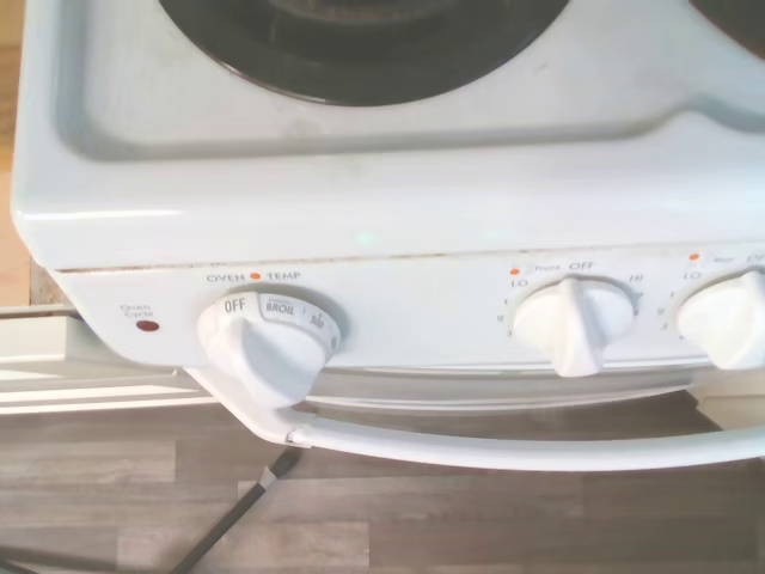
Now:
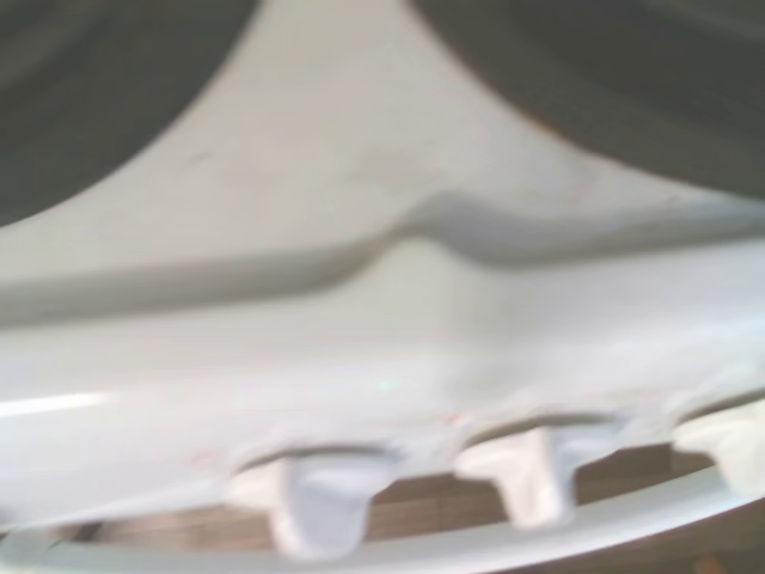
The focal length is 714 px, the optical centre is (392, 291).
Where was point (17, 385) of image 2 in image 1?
[441, 184]
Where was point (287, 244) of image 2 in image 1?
[600, 117]
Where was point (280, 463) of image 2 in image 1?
[568, 280]
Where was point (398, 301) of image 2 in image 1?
[680, 146]
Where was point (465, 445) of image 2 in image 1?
[688, 297]
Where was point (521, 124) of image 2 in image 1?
[752, 53]
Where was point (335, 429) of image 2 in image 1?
[614, 253]
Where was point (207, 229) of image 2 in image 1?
[550, 106]
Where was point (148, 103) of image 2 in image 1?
[524, 29]
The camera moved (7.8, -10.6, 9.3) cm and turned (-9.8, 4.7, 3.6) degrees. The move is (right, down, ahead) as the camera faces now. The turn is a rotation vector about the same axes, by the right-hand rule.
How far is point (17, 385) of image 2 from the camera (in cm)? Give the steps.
Match in image 1: (441, 184)
Lens distortion: small
Without the rotation = (441, 184) rotated by (9.8, -4.7, -3.6) degrees = (372, 54)
Parallax in x = 372 - 17 = 355 px
Pixels from centre = 372 - 392 = -20 px
Depth = (focal length * move right - pixels from centre * move ahead) / parallax = (714 * 7.8 - (-20) * 9.3) / 355 = (5569.2 - (-186)) / 355 = 5755.2 / 355 = 16.2 cm
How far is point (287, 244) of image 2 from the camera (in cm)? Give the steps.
Match in image 1: (600, 117)
Lens distortion: small
Without the rotation = (600, 117) rotated by (9.8, -4.7, -3.6) degrees = (533, -26)
Parallax in y = -26 - 244 = -270 px
Pixels from centre = -26 - 291 = -317 px
Depth = (focal length * move down - pixels from centre * move ahead) / parallax = (714 * (-10.6) - (-317) * 9.3) / (-270) = (-7568.4 - (-2948.1)) / (-270) = -4620.3 / (-270) = 17.1 cm
